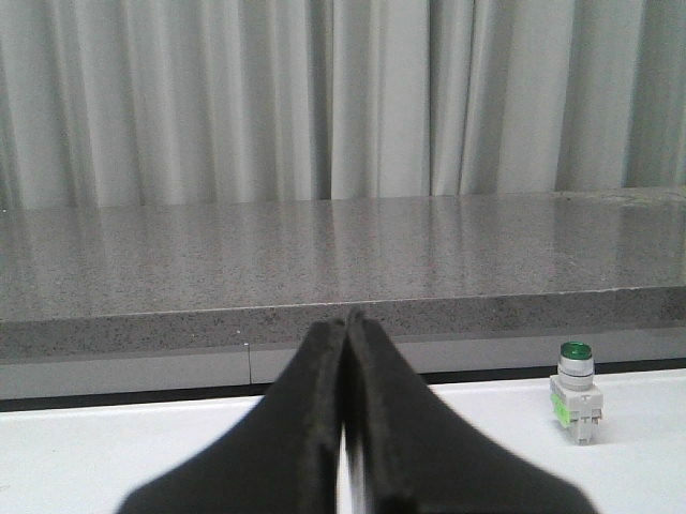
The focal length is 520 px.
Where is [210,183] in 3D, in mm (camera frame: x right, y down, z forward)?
(-294, -109, 1159)

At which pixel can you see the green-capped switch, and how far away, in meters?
[576,392], 0.439 meters

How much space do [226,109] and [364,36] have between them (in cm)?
32.5

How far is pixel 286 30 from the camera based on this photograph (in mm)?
1074

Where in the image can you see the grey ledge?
[322,257]

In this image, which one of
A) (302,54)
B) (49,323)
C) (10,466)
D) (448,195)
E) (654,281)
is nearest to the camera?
(10,466)

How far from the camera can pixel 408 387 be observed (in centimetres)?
8.8

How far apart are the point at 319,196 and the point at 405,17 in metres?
0.406

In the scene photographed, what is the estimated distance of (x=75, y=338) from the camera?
51.0cm

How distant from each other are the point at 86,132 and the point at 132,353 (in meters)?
0.747

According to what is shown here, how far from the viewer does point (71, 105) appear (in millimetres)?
1104

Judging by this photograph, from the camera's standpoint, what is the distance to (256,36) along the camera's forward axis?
1081 millimetres

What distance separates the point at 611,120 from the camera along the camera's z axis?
3.880 feet

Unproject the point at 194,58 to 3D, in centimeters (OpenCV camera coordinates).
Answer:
(-30.7, -36.0, 108.8)

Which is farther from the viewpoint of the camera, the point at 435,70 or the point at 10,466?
the point at 435,70

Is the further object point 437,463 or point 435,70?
point 435,70

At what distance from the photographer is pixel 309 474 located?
64 mm

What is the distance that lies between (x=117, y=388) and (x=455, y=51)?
0.889 metres

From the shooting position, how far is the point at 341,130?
1.114m
